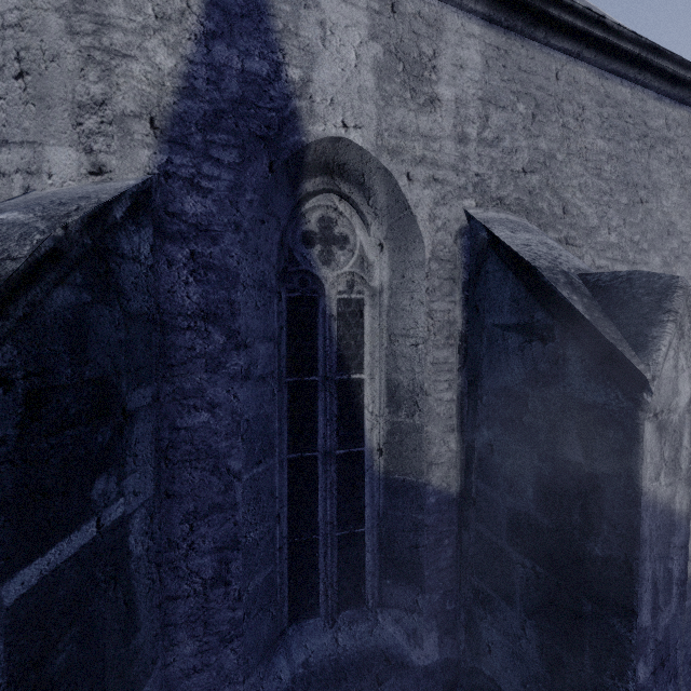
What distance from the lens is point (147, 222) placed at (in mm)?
1825

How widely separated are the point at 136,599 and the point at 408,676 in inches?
85.0

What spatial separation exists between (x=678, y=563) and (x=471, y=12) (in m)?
3.90

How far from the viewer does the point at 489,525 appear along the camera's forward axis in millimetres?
2596

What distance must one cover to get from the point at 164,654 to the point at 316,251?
2730 mm

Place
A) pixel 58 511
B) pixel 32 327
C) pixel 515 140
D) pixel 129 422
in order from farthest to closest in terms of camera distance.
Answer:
pixel 515 140 → pixel 129 422 → pixel 58 511 → pixel 32 327

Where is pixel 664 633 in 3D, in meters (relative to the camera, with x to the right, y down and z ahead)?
(1.73, 1.56, 1.88)

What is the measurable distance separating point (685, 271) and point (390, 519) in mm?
4235

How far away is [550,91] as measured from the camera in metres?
2.98

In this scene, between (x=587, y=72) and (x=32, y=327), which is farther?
(x=587, y=72)

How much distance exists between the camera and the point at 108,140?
183cm

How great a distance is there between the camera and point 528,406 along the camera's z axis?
90.7 inches

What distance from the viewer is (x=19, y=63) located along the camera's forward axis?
1.78 m

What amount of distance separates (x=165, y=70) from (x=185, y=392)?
180 cm

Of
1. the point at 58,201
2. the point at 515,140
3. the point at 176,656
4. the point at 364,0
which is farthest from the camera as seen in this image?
the point at 515,140

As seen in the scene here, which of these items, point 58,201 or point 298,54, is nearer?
point 58,201

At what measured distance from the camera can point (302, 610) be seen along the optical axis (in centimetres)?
268

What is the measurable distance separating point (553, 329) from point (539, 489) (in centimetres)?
103

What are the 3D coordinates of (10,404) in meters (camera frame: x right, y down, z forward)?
(-1.10, 0.19, 1.14)

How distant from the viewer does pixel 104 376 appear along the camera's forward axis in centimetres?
155

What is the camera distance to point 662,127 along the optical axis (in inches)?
141

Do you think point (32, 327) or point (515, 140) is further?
point (515, 140)

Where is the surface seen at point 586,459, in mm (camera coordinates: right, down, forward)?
(1375, 649, 1969)
